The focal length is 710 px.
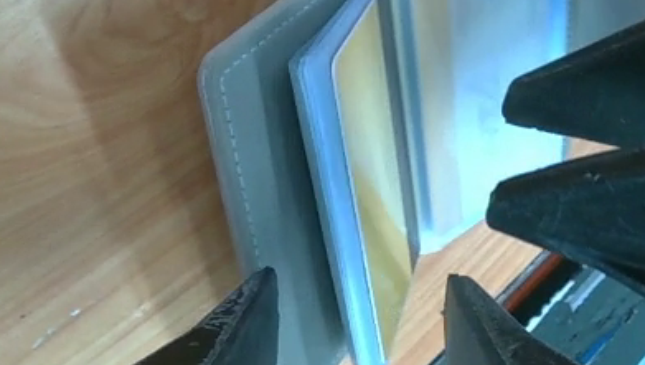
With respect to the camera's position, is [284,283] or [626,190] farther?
[284,283]

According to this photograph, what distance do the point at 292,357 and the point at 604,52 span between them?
10.9 cm

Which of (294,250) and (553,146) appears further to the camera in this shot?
(553,146)

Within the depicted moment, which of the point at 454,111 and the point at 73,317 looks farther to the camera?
the point at 454,111

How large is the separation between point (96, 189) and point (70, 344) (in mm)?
38

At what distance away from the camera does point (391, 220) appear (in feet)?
0.615

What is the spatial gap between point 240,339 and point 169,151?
0.238 ft

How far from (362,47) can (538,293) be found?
7.41 inches

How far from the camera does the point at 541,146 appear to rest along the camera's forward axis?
243 mm

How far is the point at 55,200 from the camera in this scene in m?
0.154

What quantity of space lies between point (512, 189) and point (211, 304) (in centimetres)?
8.4

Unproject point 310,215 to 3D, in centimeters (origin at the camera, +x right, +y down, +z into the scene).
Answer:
(-0.2, 0.8, 17.0)

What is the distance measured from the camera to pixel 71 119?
0.492ft

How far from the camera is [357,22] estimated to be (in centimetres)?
15.6

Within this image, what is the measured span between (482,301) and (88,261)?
9.0cm

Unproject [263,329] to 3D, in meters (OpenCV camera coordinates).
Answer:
(-0.010, 0.026, 0.124)

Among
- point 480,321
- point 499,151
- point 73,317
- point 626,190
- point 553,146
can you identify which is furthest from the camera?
point 553,146

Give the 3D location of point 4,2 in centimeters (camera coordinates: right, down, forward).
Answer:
(-5.8, -3.3, 13.5)

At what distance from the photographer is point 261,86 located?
148 mm

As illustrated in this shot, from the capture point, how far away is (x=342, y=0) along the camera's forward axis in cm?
16.8

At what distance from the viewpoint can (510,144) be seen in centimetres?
23.1

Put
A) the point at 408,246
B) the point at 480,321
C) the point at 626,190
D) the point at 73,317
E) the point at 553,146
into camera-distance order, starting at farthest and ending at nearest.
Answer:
the point at 553,146 → the point at 408,246 → the point at 73,317 → the point at 626,190 → the point at 480,321

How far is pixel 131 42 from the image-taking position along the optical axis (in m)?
0.152
